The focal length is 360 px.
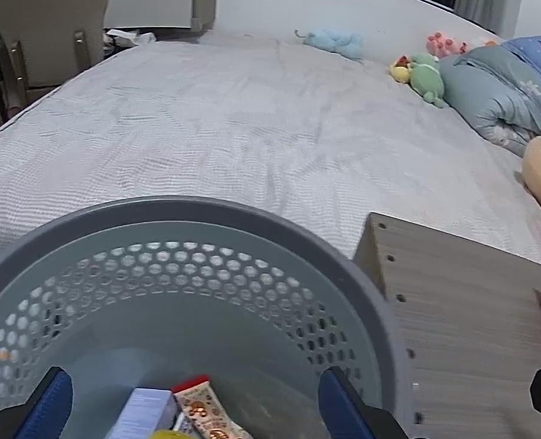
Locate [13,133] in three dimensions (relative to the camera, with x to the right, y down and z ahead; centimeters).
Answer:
(-47.1, -19.0, 55.5)

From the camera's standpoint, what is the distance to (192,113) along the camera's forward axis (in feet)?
2.249

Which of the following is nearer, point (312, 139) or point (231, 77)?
point (312, 139)

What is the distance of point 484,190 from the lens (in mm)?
708

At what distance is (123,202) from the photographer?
0.250 m

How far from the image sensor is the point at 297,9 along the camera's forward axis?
1.490 meters

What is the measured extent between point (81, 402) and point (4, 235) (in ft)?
0.874

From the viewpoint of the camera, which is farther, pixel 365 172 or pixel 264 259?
pixel 365 172

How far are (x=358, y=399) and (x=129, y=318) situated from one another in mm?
252

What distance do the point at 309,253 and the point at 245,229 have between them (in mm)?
52

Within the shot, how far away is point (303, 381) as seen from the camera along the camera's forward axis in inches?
10.72

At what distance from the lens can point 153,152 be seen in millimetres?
543

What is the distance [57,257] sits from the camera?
222 mm

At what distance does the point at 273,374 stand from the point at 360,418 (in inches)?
9.42

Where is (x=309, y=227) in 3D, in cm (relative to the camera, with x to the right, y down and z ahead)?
(5.0, 0.9, 46.0)

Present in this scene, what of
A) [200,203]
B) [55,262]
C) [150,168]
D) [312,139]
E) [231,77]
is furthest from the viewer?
[231,77]

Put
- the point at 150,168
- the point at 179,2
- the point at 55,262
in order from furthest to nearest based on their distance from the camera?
the point at 179,2
the point at 150,168
the point at 55,262

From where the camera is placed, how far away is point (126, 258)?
26.8cm

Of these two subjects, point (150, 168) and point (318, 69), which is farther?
point (318, 69)

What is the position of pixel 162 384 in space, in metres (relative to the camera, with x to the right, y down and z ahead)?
(-0.113, 0.178, 0.350)

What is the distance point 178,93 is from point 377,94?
0.631m

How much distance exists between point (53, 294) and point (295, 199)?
1.130ft

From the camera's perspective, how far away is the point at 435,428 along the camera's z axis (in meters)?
0.175
